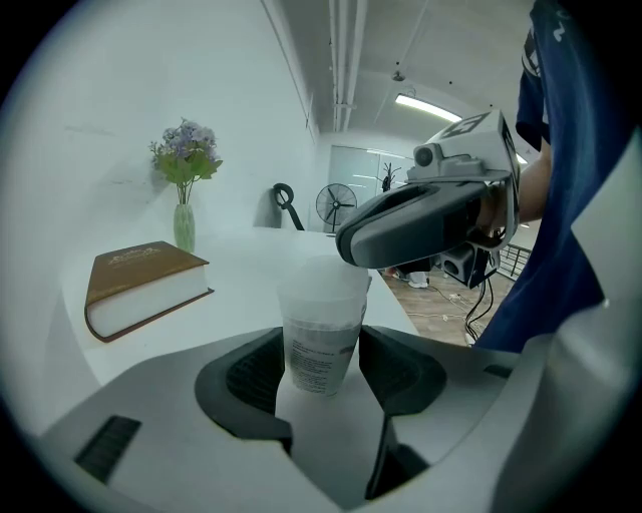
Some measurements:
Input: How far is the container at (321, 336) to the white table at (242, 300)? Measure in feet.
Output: Approximately 0.6 ft.
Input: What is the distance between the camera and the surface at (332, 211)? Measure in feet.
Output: Approximately 9.9 ft.
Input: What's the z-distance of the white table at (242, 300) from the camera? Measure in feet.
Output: Approximately 0.6 ft.
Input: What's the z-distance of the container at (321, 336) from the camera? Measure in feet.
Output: Approximately 0.2 ft.
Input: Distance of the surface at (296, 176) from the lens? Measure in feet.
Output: Approximately 5.6 ft.
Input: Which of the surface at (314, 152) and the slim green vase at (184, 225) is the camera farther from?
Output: The surface at (314, 152).
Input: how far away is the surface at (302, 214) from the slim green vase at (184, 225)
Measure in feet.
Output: Approximately 6.9 ft.
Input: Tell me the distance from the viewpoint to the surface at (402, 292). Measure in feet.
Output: Approximately 6.8 ft.
